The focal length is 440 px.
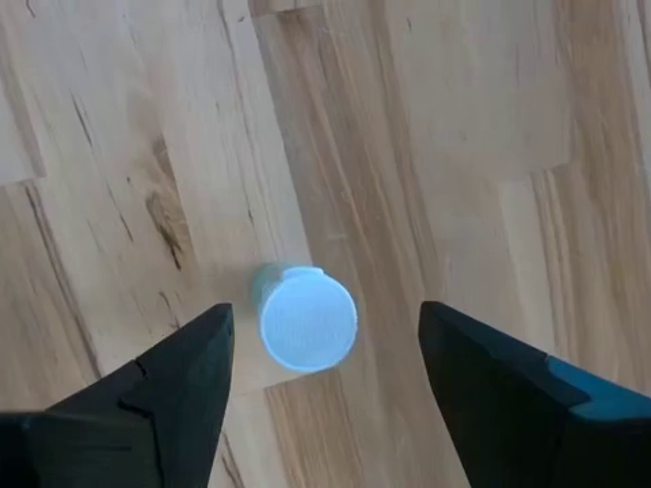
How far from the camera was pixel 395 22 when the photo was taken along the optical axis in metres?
0.18

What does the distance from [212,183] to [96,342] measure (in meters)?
0.07

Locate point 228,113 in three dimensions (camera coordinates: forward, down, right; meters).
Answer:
(0.166, -0.050, -0.037)

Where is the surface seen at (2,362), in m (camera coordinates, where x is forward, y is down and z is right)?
(0.150, 0.043, -0.117)

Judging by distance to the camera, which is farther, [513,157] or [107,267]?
[513,157]

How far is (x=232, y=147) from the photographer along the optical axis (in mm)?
167

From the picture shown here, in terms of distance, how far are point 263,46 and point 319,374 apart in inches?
5.21

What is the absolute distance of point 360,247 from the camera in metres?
0.18

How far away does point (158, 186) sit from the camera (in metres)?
0.16

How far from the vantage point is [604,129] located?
0.686 ft

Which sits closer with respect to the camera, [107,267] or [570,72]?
[107,267]

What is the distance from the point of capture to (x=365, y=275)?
18.3 centimetres

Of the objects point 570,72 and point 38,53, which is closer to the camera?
point 38,53

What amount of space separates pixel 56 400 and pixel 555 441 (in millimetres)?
164

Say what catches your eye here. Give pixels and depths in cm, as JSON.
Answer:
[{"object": "teal medicine bottle", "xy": [309, 321], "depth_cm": 11.6}]

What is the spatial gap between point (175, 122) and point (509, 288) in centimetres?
15.7

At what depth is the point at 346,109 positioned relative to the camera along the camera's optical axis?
7.01 inches

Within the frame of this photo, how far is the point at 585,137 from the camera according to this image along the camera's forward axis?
8.14 inches
